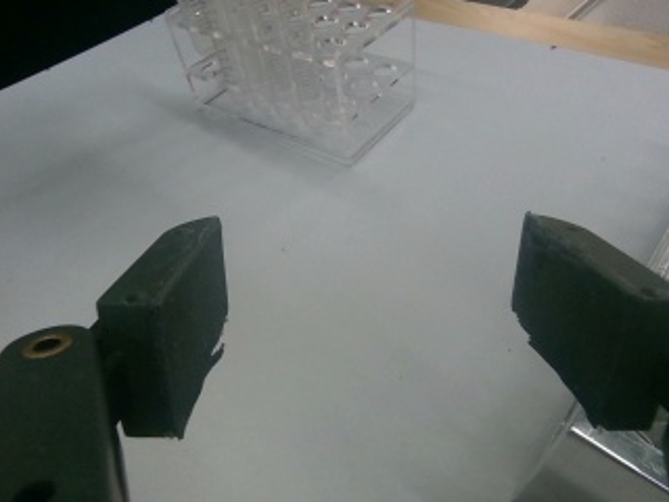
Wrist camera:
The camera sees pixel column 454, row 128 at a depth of 0.308m.
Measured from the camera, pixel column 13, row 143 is 0.365m away.
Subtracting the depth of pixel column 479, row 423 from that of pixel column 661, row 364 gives -0.110m.
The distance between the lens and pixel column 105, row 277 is 0.257m.
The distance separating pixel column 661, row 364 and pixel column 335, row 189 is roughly 0.226m.
